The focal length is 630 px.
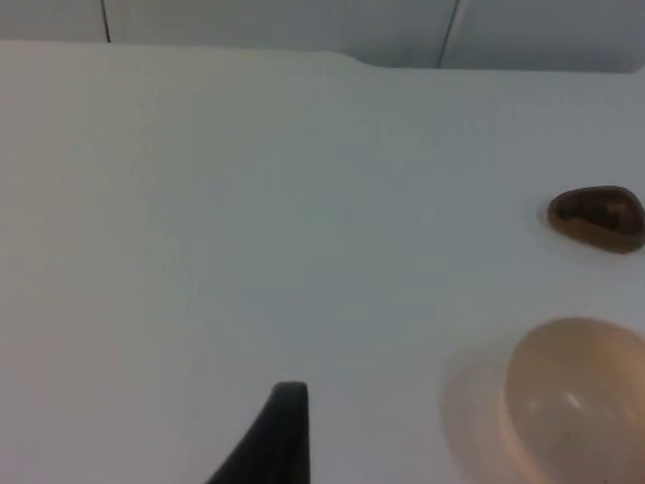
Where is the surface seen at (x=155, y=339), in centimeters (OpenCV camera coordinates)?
(-13.0, 7.6, 49.0)

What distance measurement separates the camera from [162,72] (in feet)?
2.303

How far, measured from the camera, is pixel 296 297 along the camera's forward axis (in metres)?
0.532

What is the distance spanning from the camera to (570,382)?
0.500 m

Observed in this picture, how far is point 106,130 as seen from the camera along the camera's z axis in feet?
2.075

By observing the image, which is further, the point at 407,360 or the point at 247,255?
the point at 247,255

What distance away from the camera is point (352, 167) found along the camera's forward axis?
2.105 ft

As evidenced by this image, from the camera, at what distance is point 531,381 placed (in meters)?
0.495

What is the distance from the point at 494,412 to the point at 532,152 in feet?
1.059

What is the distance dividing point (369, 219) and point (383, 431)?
209 millimetres

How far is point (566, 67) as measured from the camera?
0.831 m

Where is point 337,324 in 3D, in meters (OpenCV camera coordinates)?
(0.013, 0.069, 0.520)

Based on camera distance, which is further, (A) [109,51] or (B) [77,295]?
(A) [109,51]

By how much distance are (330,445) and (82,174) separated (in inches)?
13.34

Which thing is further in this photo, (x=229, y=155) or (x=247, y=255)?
(x=229, y=155)

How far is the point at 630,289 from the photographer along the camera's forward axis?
1.906 ft

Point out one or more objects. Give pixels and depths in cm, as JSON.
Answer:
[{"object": "cup", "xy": [583, 409], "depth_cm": 49.6}]

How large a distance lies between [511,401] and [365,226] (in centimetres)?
20.5
